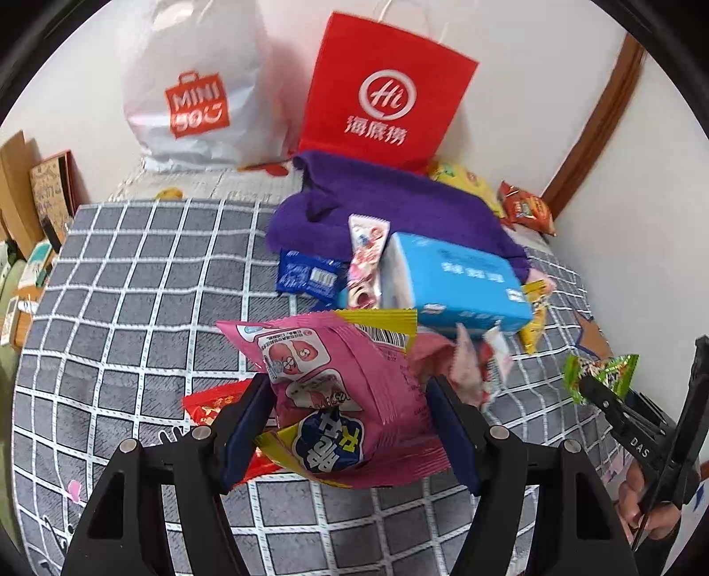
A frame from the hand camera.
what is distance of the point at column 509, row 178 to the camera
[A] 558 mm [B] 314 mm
[A]
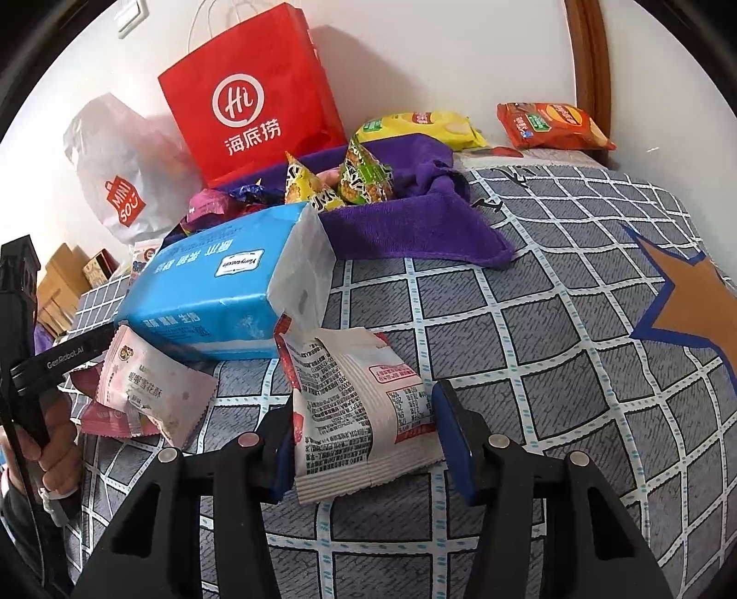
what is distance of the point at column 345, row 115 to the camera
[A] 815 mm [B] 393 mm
[B]
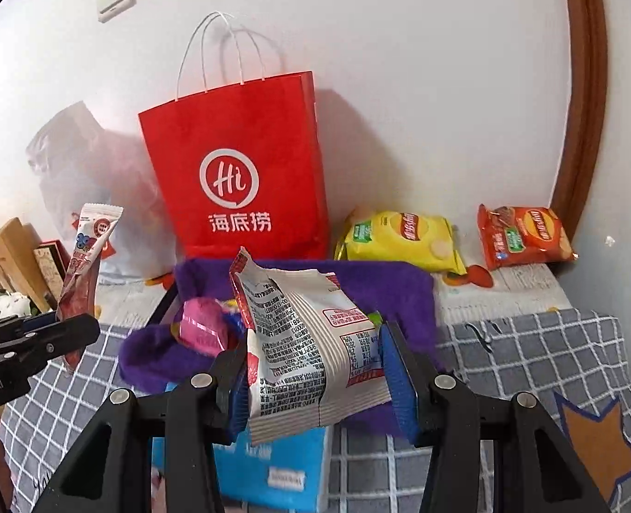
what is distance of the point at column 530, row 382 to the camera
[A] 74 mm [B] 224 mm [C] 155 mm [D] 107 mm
[B]
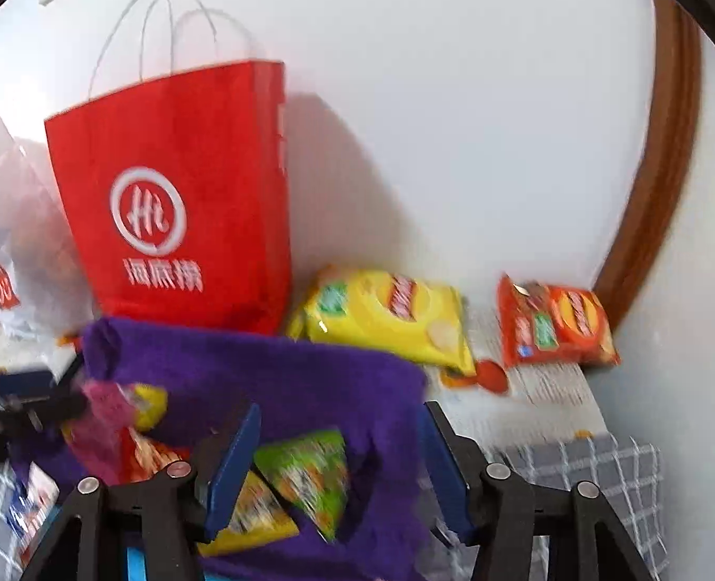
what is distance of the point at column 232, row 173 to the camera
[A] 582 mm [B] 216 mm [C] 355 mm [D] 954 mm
[B]
